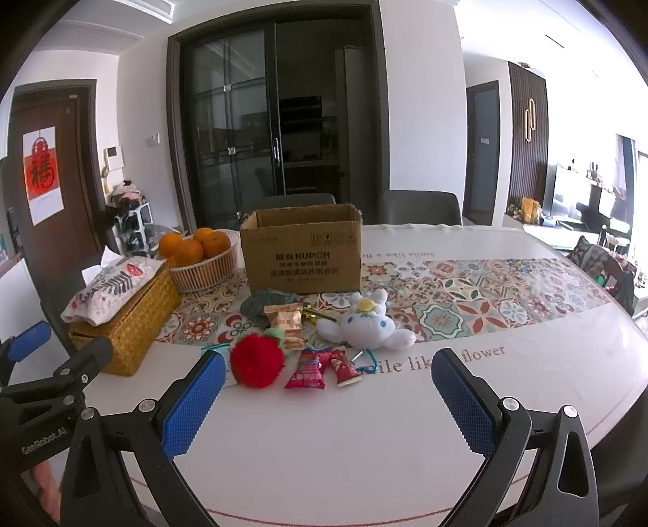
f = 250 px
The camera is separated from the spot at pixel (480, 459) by 19.8 centimeters.
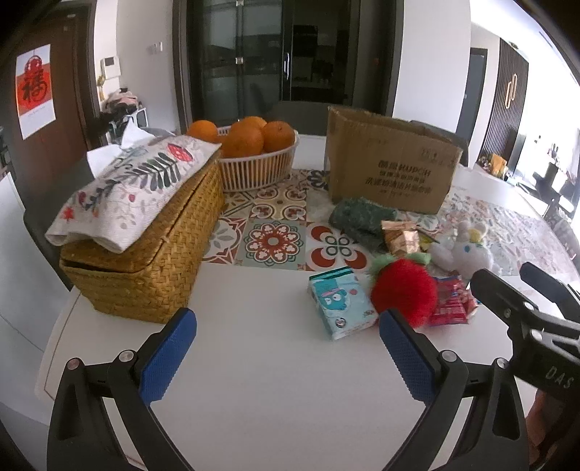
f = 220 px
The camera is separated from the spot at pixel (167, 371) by 7.1 centimeters.
